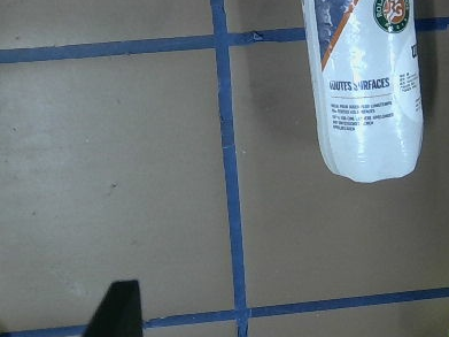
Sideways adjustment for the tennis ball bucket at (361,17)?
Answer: Right by 2.0 inches.
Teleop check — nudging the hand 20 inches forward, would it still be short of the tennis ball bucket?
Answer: No.
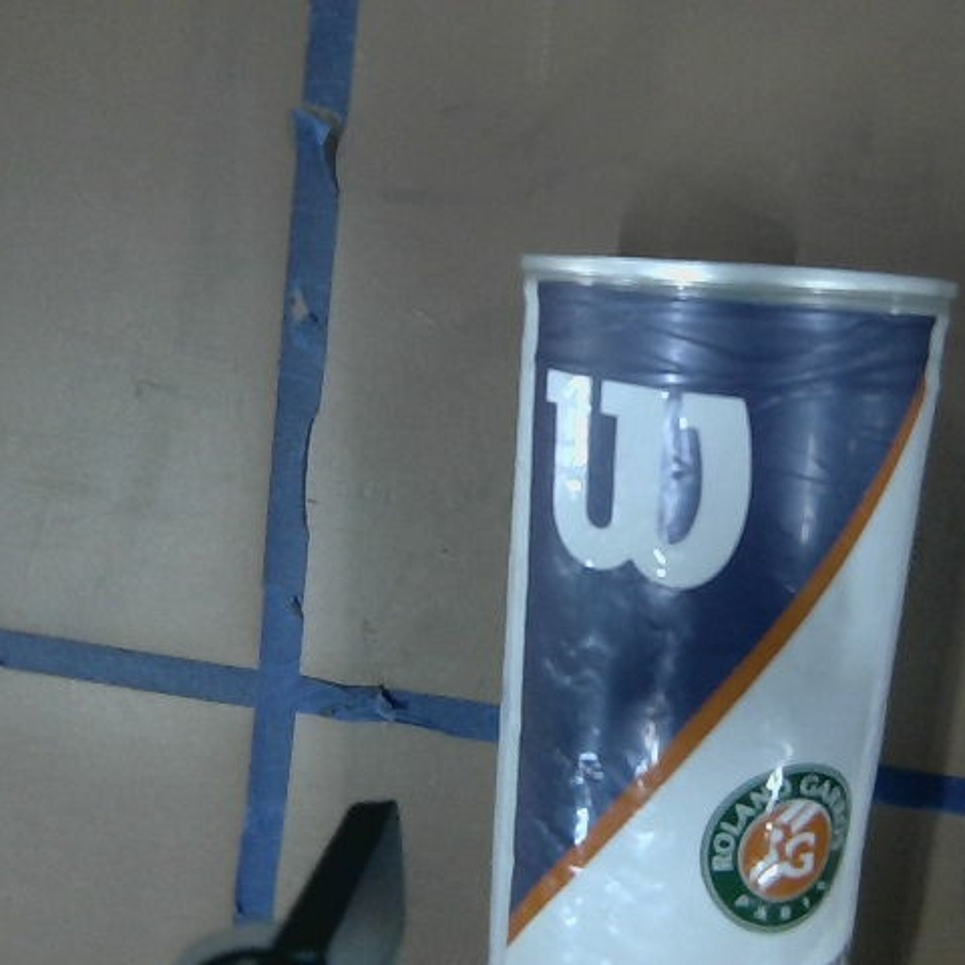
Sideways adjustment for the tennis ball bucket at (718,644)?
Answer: Right by 0.2 inches.
